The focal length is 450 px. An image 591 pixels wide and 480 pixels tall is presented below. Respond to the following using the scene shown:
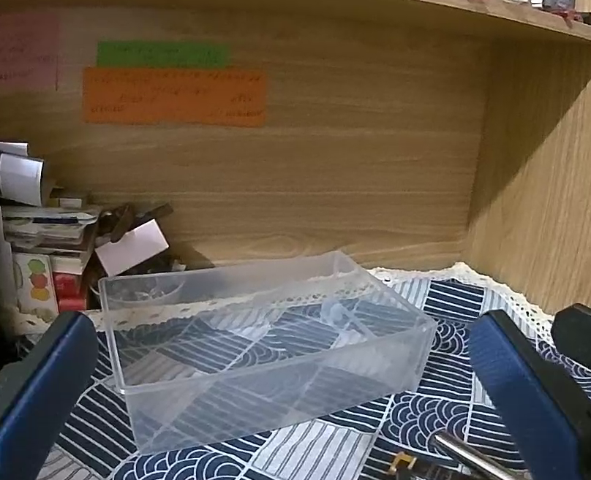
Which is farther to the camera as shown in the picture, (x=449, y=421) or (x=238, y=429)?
(x=449, y=421)

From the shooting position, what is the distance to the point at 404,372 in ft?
1.233

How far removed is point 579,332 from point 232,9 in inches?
17.31

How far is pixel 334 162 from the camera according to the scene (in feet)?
1.792

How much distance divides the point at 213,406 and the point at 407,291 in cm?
32.2

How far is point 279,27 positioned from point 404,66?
0.167 meters

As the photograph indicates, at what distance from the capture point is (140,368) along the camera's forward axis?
38.3 cm

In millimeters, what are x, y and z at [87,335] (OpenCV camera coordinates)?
(-50, 24, 99)

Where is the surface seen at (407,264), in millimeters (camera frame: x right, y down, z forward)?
(162, 37, 637)

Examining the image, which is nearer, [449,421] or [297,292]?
[449,421]

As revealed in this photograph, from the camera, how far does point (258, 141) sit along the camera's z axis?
50.8 centimetres

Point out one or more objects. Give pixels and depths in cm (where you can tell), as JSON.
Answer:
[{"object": "black-gold lighter", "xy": [445, 478], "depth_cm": 28.1}, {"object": "clear plastic box", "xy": [268, 343]}, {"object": "metal cylinder", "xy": [484, 467], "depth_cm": 28.7}]

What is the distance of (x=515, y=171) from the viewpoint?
0.533 meters

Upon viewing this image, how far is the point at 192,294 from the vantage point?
0.442 m

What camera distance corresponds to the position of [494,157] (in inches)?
22.54

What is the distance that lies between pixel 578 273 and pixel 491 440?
0.764ft

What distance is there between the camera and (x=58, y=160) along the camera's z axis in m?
0.445

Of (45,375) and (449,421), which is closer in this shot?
(45,375)
